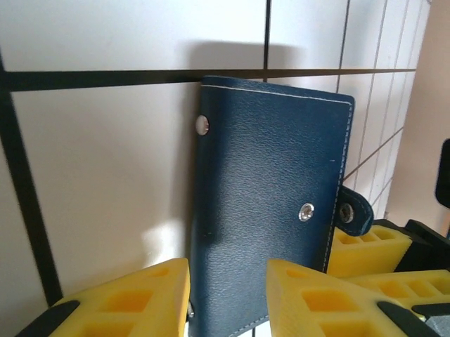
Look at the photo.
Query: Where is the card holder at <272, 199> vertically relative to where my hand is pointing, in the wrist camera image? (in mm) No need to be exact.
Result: 14 millimeters up.
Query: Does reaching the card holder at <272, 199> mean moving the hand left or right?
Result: Right.
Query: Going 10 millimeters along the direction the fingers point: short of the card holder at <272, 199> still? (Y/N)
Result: Y.
